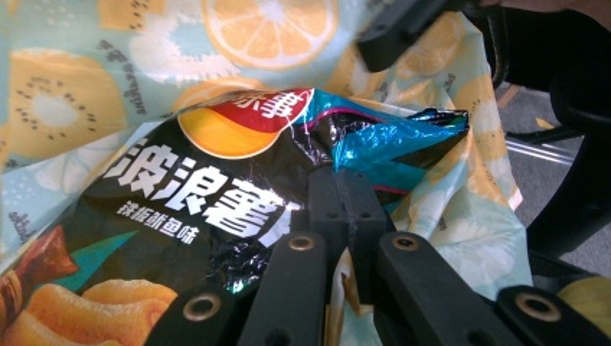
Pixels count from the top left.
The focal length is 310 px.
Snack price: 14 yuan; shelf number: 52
What is the direct line distance between the spot at (604, 156) and the spot at (303, 117) in inches?
Answer: I get 14.1 inches.
What's the length of the vector from the chip bag at (216, 209) to the spot at (395, 264) in inches?
Answer: It comes to 2.4 inches.
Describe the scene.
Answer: A black gripper is reaching toward a shiny black snack packet with white Chinese lettering and blue and red areas. The packet lies in a light blue bag printed with yellow and orange fruit. A grey floor and some dark objects are visible on the right.
The spot at (422, 149) from the spot at (186, 240), distance in inches?
Answer: Just about 3.5 inches.
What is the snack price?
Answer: The snack price is 14 yuan.
What's the length of the vector from the spot at (572, 271) to the spot at (287, 108) in inches?
Answer: They're about 17.7 inches apart.
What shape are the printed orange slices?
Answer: The printed orange slices are round.
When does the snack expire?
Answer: Can't tell from the photo.
